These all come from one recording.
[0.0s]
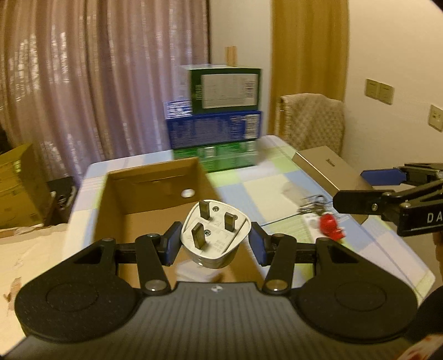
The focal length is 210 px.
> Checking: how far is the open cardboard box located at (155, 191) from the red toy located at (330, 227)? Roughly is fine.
approx. 405 millimetres
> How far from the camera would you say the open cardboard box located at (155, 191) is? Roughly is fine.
approx. 474 millimetres
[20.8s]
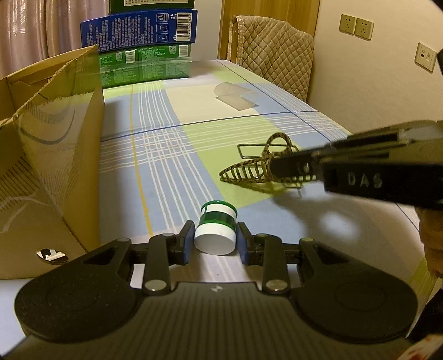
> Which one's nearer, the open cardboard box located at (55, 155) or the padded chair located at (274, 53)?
the open cardboard box
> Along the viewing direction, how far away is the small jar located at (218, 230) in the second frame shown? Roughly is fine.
approx. 136 millimetres
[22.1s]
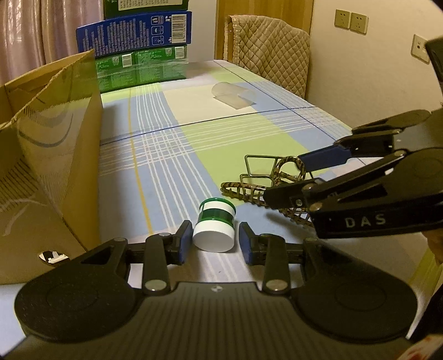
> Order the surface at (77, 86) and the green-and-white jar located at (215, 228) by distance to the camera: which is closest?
the green-and-white jar located at (215, 228)
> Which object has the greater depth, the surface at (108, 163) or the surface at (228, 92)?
the surface at (228, 92)
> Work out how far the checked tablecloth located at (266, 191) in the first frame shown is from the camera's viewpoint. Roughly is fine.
approx. 567 millimetres
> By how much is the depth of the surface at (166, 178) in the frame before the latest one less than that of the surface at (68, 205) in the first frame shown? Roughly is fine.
995 millimetres
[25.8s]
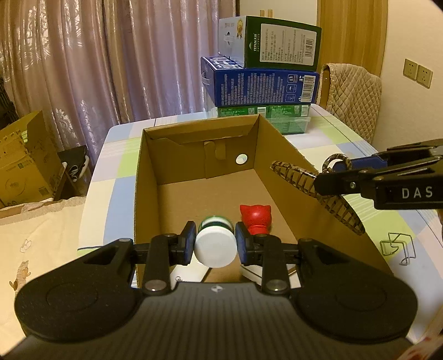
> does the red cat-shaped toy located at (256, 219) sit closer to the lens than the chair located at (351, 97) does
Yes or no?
yes
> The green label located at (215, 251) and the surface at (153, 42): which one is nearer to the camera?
the green label located at (215, 251)
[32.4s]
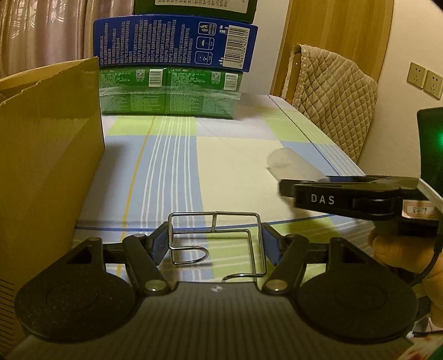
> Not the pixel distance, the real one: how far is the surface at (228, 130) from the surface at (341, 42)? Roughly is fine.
approx. 563 millimetres
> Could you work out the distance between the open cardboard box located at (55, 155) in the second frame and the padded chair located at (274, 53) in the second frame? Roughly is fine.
approx. 831 millimetres
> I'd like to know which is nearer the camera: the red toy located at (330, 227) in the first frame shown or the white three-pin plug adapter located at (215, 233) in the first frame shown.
the white three-pin plug adapter
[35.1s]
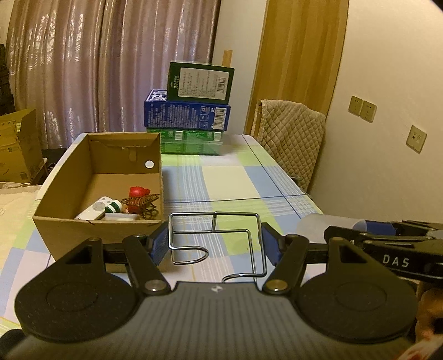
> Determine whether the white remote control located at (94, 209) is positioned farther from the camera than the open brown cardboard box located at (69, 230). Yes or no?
yes
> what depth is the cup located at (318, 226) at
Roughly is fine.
approx. 201 millimetres
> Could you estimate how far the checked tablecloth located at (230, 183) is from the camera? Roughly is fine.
approx. 613 millimetres
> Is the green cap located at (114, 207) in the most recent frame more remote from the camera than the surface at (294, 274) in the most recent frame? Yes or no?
yes
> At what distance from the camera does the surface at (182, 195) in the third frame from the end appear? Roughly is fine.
approx. 387 millimetres
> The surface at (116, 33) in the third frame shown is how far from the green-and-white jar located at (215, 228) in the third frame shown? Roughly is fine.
approx. 481 millimetres
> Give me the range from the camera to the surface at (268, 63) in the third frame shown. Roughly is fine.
approx. 722 millimetres
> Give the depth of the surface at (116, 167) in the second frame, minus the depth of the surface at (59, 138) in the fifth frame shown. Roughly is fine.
99 millimetres
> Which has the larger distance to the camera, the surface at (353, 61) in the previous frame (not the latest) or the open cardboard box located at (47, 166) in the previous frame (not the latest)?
the surface at (353, 61) in the previous frame (not the latest)
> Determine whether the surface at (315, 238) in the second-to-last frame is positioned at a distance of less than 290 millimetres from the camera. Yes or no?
yes
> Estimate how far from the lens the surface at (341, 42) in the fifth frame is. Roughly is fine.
approx. 495 millimetres
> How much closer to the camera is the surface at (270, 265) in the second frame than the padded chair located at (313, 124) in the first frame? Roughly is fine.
797 millimetres
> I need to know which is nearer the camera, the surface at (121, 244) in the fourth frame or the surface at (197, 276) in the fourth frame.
the surface at (121, 244) in the fourth frame
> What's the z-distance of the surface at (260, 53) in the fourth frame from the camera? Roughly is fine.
approx. 398 millimetres
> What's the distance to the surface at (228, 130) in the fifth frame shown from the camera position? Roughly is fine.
approx. 353 millimetres
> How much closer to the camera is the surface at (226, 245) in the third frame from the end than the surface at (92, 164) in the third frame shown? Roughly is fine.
72 millimetres
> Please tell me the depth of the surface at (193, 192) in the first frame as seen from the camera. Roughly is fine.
approx. 512 millimetres
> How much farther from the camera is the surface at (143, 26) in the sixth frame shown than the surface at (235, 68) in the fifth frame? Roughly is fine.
866 millimetres
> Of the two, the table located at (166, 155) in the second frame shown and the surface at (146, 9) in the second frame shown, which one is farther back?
the surface at (146, 9) in the second frame shown
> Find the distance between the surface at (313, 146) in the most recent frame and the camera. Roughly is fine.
approx. 1025 millimetres
